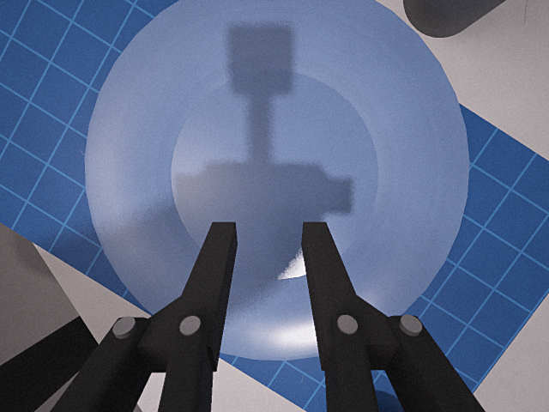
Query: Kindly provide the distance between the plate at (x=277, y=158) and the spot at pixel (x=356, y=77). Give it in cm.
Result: Roughly 7 centimeters.
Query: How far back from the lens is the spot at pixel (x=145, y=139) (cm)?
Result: Roughly 17 centimeters.
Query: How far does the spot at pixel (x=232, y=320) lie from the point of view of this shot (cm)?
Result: Roughly 18 centimeters.
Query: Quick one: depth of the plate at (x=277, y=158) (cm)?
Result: Roughly 18 centimeters.
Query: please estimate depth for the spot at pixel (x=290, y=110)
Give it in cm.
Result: Roughly 17 centimeters.
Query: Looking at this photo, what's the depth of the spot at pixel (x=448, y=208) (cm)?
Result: Roughly 16 centimeters.
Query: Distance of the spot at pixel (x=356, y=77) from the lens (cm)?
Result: Roughly 17 centimeters.
